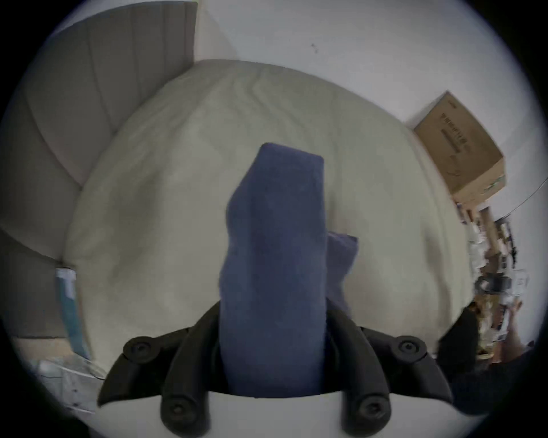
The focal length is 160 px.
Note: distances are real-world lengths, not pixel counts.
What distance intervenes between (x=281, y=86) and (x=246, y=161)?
41.5 centimetres

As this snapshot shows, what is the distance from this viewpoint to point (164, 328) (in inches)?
5.71

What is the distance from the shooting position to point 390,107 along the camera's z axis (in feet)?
2.34

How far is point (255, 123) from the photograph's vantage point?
0.32m

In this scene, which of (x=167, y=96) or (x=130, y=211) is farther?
(x=167, y=96)

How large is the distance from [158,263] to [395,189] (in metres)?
0.53

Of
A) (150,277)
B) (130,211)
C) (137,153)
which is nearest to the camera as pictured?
(150,277)

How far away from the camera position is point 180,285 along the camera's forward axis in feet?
0.57

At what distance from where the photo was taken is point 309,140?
33.7 centimetres

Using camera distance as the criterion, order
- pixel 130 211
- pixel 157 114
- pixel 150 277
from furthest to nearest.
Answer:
pixel 157 114 > pixel 130 211 > pixel 150 277

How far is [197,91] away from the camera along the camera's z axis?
1.137ft

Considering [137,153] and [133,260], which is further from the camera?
[137,153]

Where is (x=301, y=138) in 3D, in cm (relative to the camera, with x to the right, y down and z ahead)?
(6.1, -18.4, 33.3)

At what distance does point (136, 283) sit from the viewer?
0.514ft

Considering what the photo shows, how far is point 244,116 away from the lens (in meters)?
0.33

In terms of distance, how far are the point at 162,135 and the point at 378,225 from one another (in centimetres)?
48.1

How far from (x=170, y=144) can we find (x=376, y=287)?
462mm

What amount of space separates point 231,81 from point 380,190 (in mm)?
566

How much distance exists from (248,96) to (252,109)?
0.264 feet

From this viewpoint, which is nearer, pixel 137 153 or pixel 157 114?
pixel 137 153

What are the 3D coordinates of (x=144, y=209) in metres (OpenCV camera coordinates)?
(-0.200, -0.016, 0.197)

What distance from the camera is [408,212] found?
1.097 ft

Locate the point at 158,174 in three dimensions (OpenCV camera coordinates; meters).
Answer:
(-0.197, -0.077, 0.224)
